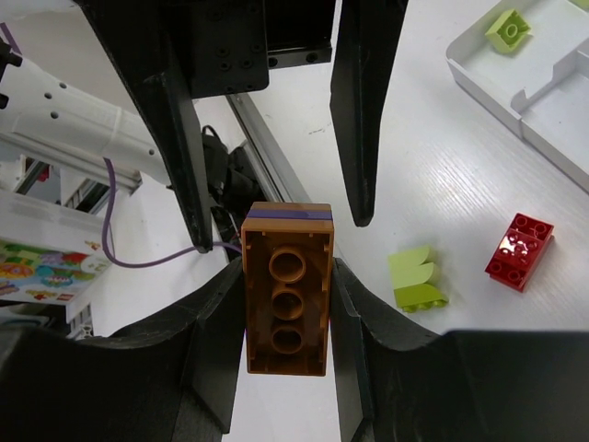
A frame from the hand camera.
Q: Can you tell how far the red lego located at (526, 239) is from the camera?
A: approximately 0.322 metres
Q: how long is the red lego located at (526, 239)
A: approximately 0.065 metres
